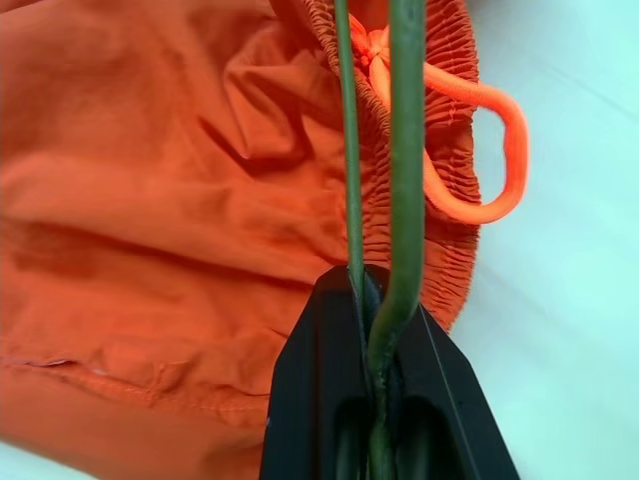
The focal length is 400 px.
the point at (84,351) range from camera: 4in
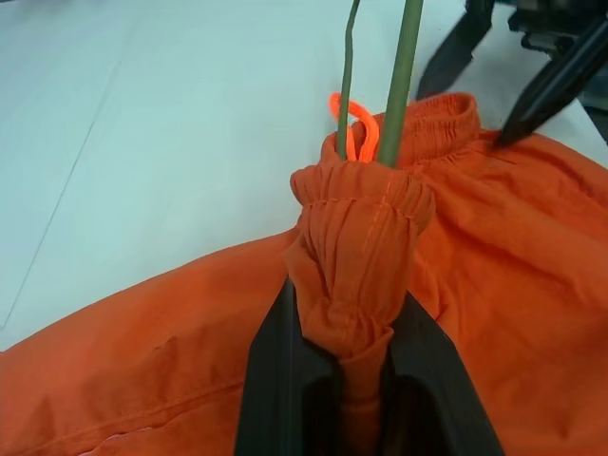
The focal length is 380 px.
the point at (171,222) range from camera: 10in
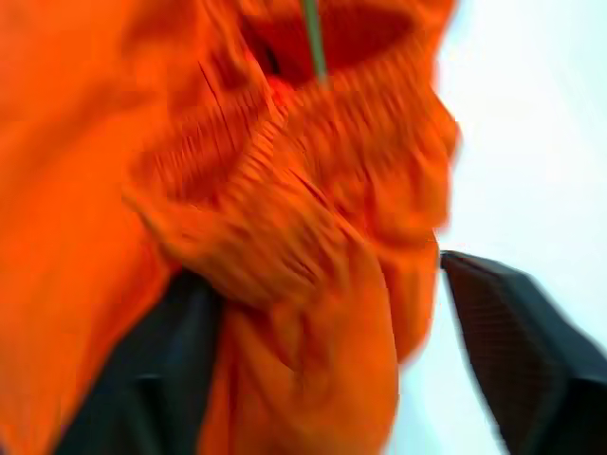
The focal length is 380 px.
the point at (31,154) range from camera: 5in
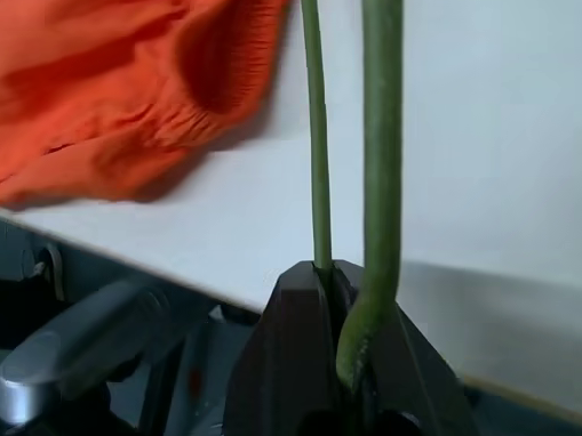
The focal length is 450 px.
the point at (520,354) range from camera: 5in
